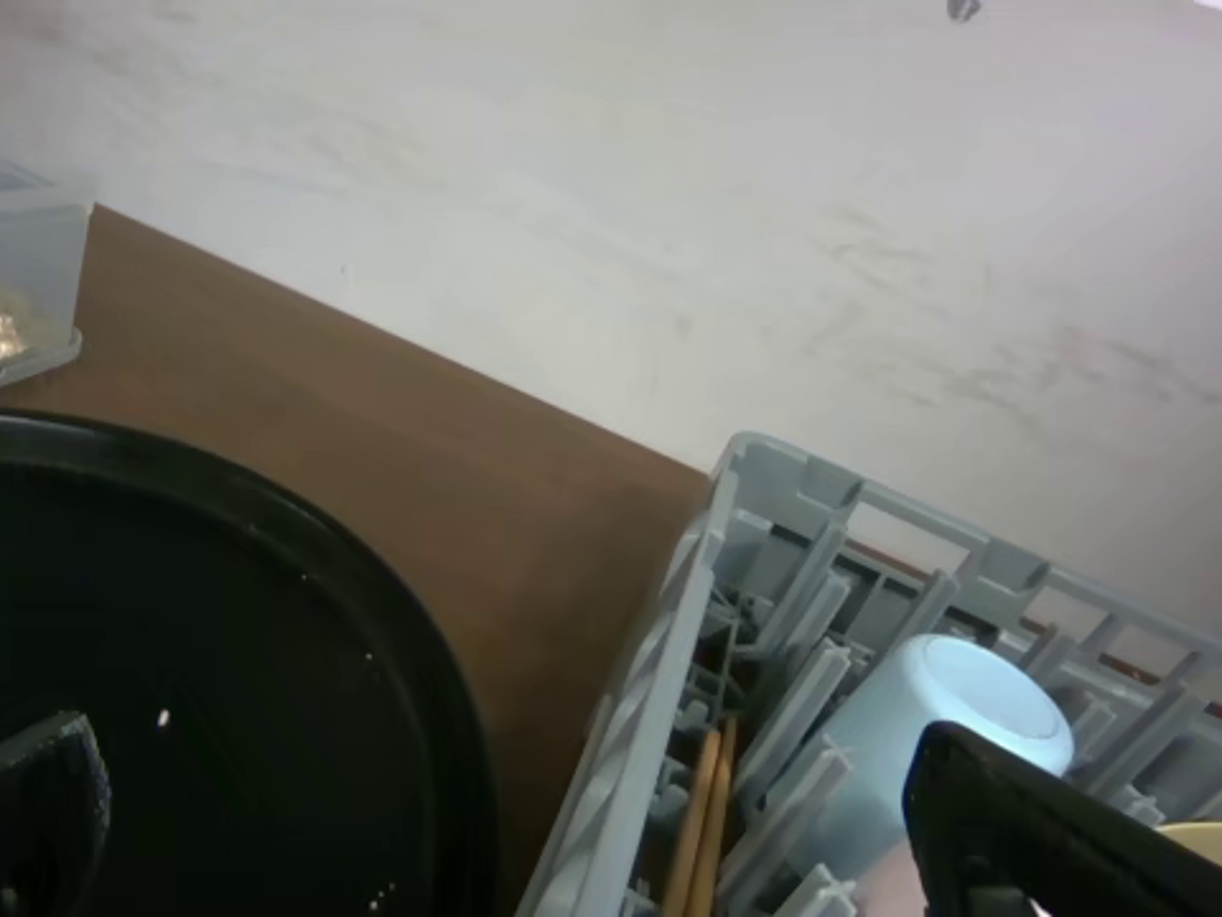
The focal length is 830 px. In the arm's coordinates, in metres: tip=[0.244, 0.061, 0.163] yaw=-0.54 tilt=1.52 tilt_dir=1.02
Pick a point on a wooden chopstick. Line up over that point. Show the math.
Wooden chopstick: pixel (686, 854)
Going straight down, the gripper lands: below the image
Error right in the image ~ 0.116 m
Error up in the image ~ 0.122 m
Image right, in the arm's axes = (cos(yaw), sin(yaw)) = (cos(-0.54), sin(-0.54)) = (0.858, -0.514)
Image up, in the arm's axes = (-sin(yaw), cos(yaw)) = (0.514, 0.858)
Move = error right * image right + error up * image up = 0.116 * (0.858, -0.514) + 0.122 * (0.514, 0.858) = (0.162, 0.045) m
New position = tip + move = (0.244, 0.061) + (0.162, 0.045) = (0.406, 0.106) m
Length of the move = sqrt(0.162**2 + 0.045**2) = 0.168 m
Lined up to begin with (within 0.02 m)? 0.168 >= 0.02, so no
